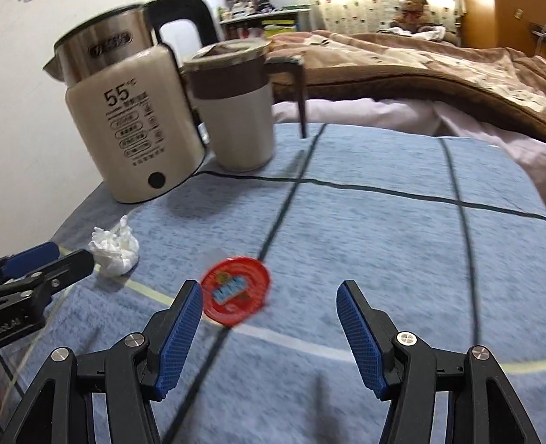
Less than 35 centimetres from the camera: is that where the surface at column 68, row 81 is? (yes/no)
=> yes
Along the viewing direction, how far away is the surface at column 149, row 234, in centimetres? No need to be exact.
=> I'd say 24 centimetres.
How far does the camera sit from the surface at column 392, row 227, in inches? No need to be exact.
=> Depth: 8 inches.
